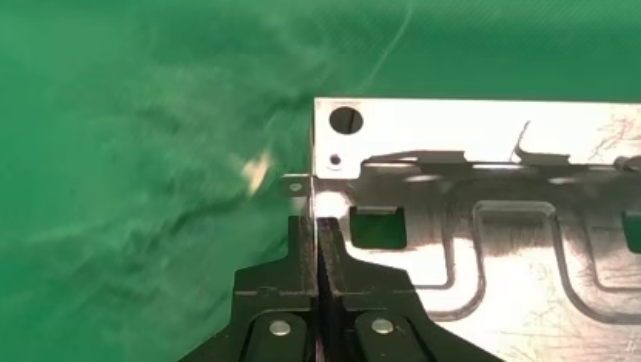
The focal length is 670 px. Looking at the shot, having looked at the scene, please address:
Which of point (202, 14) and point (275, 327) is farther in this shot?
point (202, 14)

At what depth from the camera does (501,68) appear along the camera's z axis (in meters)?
0.230

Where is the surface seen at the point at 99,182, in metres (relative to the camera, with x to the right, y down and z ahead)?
(-0.068, 0.001, 0.205)

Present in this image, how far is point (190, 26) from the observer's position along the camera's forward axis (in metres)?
0.217

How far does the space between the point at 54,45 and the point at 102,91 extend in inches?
0.84

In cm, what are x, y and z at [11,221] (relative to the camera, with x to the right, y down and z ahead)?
(-9.4, 1.2, 19.9)

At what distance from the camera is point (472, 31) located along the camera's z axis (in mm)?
231

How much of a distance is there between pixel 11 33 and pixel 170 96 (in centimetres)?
5.4

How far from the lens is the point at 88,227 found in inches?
7.94

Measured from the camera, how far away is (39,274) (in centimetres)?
19.8

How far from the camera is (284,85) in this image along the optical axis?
0.218m

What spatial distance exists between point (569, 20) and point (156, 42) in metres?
0.138

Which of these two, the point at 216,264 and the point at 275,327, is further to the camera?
the point at 216,264

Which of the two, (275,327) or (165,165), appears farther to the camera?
(165,165)

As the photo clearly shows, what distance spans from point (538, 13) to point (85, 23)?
0.490ft

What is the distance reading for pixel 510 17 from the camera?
0.233m

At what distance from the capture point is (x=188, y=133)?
0.211 m

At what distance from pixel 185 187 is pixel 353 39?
7.3 cm

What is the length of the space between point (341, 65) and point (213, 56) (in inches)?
1.63

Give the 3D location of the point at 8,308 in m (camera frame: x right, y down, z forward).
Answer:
(-0.094, 0.038, 0.195)

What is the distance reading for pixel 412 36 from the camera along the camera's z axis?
0.747 feet
